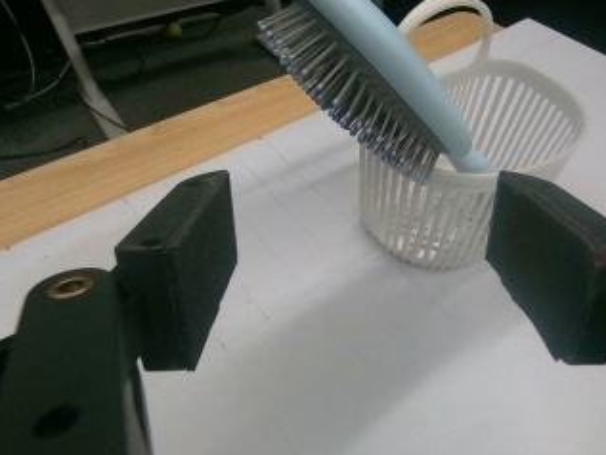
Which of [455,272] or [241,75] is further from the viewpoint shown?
[241,75]

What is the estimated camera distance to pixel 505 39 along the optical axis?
48.1cm

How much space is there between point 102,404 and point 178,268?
0.095ft

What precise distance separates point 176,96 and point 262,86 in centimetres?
124.7

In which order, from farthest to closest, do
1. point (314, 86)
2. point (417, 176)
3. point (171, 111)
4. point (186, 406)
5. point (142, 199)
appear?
point (171, 111) → point (142, 199) → point (186, 406) → point (417, 176) → point (314, 86)

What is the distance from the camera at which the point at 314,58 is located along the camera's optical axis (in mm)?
155

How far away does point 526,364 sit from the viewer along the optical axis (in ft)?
0.77

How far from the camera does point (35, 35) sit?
144.0 cm

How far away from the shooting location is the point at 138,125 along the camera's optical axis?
148.0cm

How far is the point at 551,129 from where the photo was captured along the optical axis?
0.858 ft

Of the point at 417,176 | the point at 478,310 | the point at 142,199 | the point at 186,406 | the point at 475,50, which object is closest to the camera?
the point at 417,176

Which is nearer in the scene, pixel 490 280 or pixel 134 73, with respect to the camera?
pixel 490 280

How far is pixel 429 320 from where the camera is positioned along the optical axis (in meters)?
0.25

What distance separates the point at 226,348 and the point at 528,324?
0.614 ft

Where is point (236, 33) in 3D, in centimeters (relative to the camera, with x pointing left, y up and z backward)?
(29.7, 87.6, -190.3)

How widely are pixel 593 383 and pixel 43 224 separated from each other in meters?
0.40

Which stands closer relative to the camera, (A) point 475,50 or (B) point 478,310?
(B) point 478,310

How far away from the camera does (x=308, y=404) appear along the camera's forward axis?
0.738ft

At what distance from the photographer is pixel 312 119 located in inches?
15.31

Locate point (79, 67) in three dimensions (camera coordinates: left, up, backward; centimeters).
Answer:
(73.5, 52.8, -144.0)

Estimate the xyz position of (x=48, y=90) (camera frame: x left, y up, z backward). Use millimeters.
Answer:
(918, 497, -1594)

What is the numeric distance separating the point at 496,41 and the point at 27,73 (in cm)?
170.6

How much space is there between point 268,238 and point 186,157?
136mm
